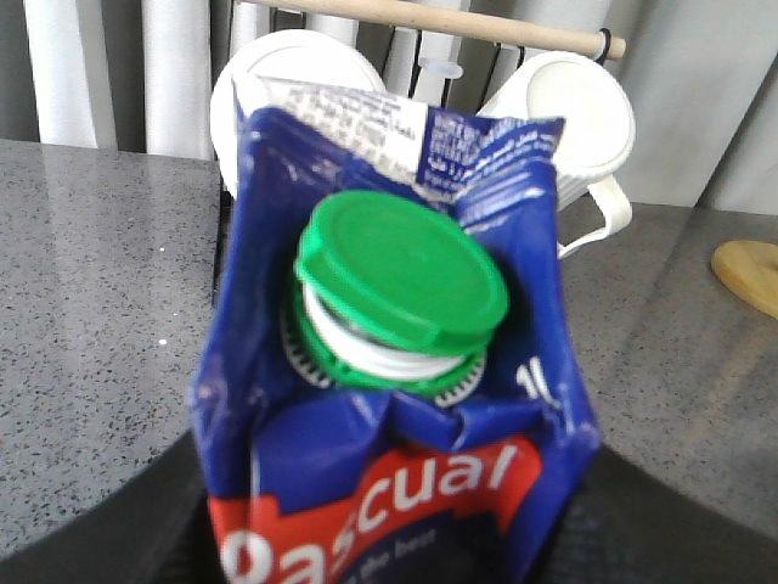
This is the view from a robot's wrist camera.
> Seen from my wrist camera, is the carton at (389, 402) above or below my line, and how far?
up: 3.2 centimeters
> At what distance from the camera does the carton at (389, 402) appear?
about 7.1 centimeters
